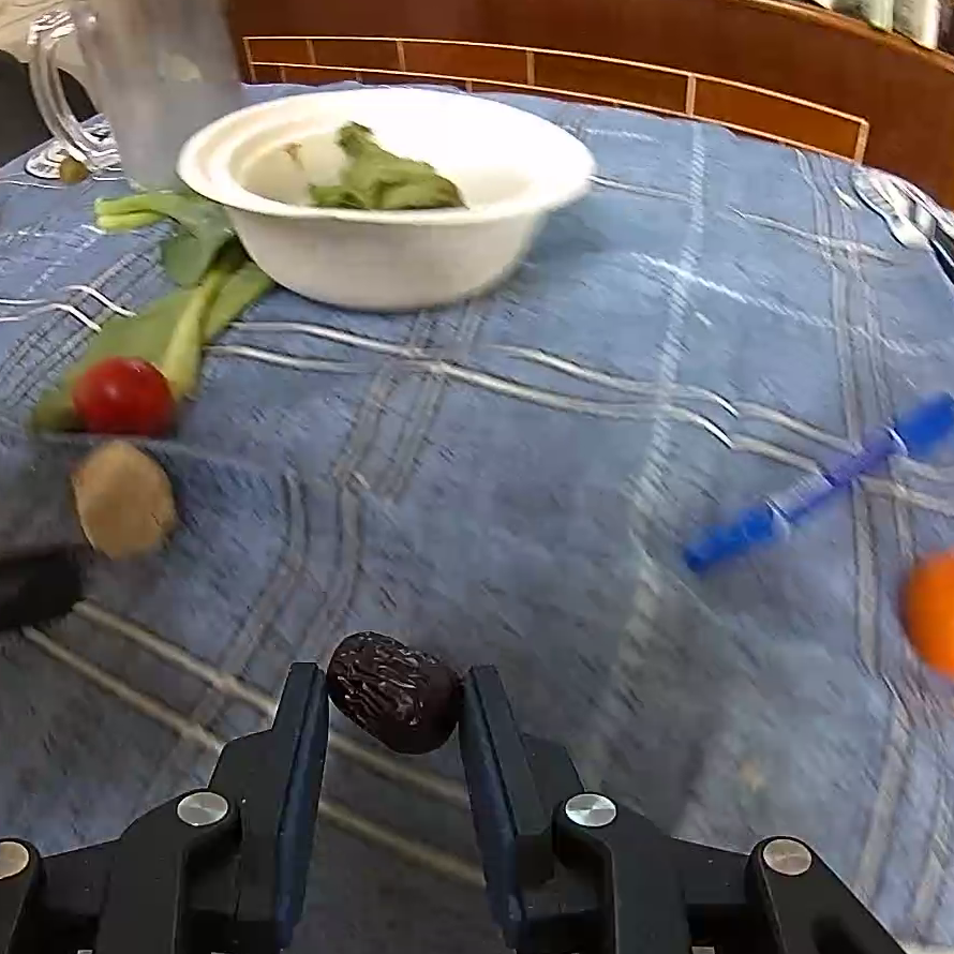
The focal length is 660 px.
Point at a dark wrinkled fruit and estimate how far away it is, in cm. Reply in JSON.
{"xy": [392, 688], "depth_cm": 11.2}
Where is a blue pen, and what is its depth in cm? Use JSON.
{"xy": [934, 417], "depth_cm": 16.5}
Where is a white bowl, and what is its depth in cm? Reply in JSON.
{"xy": [511, 161], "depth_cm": 23.5}
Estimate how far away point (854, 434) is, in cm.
17.4
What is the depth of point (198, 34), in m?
0.257
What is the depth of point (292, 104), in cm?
24.9
